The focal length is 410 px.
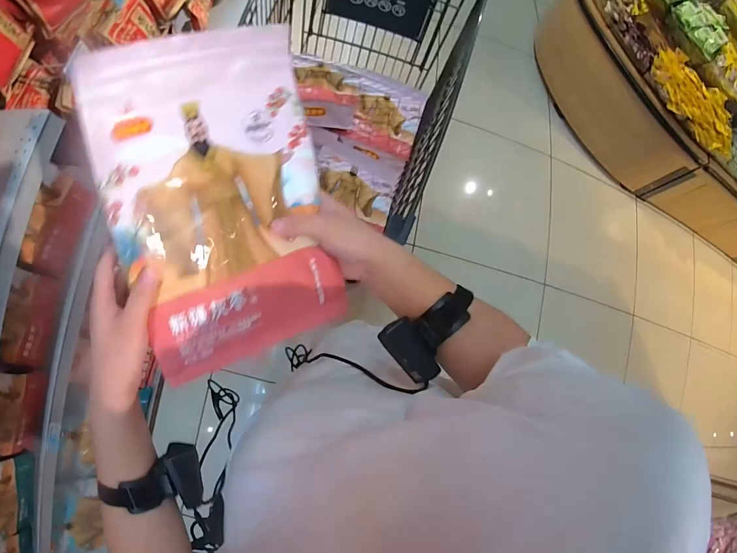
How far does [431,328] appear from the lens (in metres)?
0.404

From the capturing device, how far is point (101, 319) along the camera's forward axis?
29.9 cm

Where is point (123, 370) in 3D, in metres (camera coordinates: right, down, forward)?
(-0.210, 0.082, 0.296)

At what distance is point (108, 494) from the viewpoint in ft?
0.923

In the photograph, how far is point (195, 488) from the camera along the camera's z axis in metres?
0.338

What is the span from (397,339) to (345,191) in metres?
0.632

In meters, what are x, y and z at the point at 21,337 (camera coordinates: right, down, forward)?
(-0.764, 0.132, 0.644)

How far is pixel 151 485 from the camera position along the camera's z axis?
0.997ft

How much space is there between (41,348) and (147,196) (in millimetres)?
743

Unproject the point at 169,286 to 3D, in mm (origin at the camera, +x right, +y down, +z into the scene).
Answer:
(-179, 9, 334)

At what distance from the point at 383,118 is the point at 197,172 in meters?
0.850

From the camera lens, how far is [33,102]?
0.719m

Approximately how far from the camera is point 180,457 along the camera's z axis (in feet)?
1.073

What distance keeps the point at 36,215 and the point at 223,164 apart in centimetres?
65.6

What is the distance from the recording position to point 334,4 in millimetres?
967

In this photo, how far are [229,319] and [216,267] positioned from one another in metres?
0.054

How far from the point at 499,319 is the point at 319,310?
19.5 centimetres

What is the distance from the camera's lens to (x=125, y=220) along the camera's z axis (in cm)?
30.4
